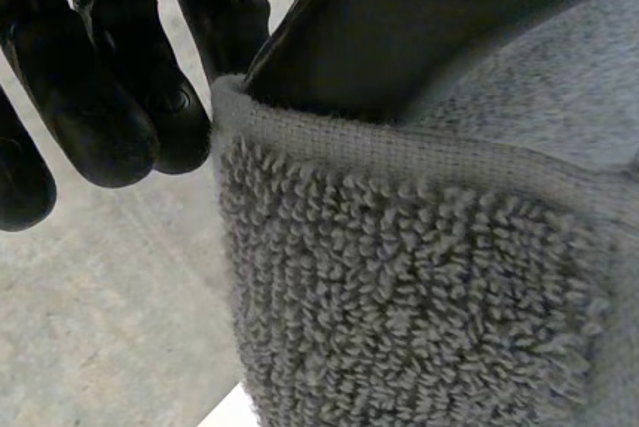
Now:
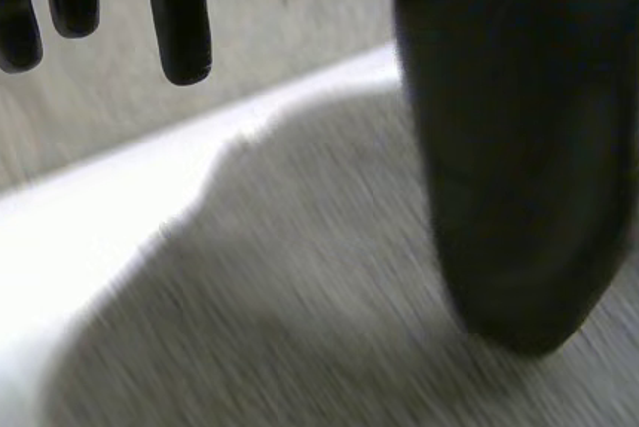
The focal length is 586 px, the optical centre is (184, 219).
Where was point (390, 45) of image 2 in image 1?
hidden
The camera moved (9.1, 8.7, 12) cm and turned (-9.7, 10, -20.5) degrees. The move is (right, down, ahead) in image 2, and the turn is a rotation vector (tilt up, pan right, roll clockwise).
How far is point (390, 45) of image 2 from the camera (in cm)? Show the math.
Same point in image 1: hidden, so can't triangulate
Estimated depth ≈ 88.4 cm
